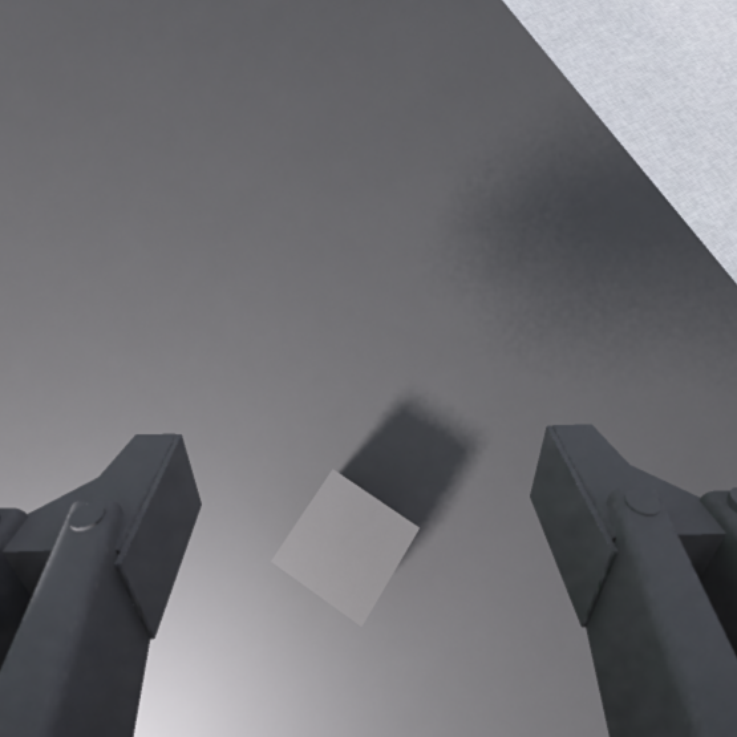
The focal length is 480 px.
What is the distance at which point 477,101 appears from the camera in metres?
0.277

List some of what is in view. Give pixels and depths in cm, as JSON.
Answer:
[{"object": "block", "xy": [345, 546], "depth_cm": 16.6}]

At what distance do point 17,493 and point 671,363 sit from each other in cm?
29.9

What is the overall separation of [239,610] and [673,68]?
6.424 ft

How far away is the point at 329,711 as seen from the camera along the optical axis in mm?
182

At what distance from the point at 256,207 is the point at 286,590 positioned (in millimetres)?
181

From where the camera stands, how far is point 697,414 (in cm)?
22.6

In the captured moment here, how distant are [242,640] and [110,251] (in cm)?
18.7

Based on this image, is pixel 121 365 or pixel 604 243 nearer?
pixel 121 365

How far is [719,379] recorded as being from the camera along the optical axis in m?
0.232

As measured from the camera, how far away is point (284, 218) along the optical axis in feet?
0.809

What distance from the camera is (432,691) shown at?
7.32 inches

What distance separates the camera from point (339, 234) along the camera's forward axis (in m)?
0.245

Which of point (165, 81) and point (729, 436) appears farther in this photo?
point (165, 81)

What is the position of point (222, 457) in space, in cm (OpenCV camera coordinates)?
(-6.3, 3.8, 20.9)

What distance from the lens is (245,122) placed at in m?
0.264

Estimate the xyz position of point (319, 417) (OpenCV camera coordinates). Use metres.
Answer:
(-0.022, 0.022, 0.216)

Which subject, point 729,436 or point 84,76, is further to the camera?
point 84,76
